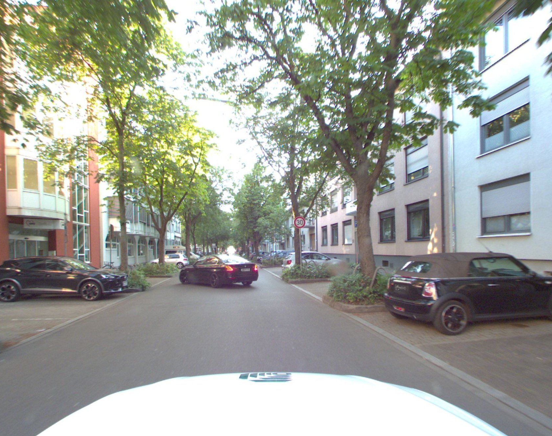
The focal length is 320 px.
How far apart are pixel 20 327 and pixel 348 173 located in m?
8.79

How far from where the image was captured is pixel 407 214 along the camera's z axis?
17637 mm

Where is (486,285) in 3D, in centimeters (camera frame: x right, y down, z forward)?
(382, 124, 591)

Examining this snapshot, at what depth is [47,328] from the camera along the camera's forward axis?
6547 mm

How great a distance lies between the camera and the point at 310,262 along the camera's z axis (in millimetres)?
18595

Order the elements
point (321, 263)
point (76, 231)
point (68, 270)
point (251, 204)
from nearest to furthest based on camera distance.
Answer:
point (68, 270), point (321, 263), point (76, 231), point (251, 204)

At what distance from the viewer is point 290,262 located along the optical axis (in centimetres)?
1829

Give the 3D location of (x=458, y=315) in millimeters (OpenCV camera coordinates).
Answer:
(3298, 1758, 5794)

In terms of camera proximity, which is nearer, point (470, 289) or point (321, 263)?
point (470, 289)

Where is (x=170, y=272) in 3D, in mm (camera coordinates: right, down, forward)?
(-6958, 3571, 20301)

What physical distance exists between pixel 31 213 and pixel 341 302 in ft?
51.2

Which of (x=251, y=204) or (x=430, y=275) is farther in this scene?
(x=251, y=204)

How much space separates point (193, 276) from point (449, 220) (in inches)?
465

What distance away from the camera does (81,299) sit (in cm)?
1058

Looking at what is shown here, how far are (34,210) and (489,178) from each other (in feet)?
65.5

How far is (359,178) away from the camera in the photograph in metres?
8.90

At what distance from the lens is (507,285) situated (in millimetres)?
5985

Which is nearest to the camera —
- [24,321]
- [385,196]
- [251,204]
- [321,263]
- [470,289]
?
[470,289]

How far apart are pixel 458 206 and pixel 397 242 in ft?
16.6

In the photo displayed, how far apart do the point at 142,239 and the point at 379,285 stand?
115ft

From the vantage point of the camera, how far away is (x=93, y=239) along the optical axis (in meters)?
24.1

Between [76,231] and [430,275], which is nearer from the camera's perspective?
[430,275]

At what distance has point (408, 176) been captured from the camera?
17.8m
